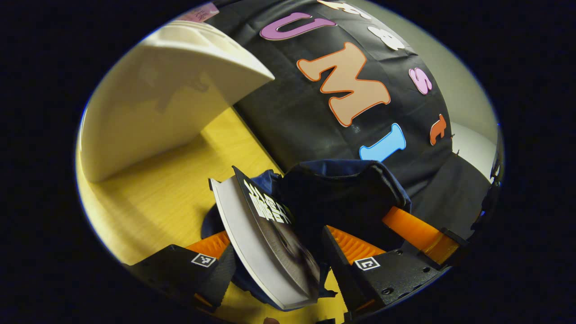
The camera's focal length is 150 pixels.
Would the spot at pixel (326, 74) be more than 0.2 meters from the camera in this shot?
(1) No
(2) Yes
(2)
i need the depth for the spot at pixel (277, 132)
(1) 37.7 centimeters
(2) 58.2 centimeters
(2)
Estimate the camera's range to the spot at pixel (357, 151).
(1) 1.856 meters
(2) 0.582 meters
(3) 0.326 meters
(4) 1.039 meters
(2)
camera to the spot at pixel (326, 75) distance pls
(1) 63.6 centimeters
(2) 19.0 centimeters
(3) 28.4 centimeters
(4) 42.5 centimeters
(4)
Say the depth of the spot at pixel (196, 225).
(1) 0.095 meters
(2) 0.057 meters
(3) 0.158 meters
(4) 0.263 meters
(3)
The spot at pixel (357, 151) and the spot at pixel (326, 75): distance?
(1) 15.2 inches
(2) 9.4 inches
(1)
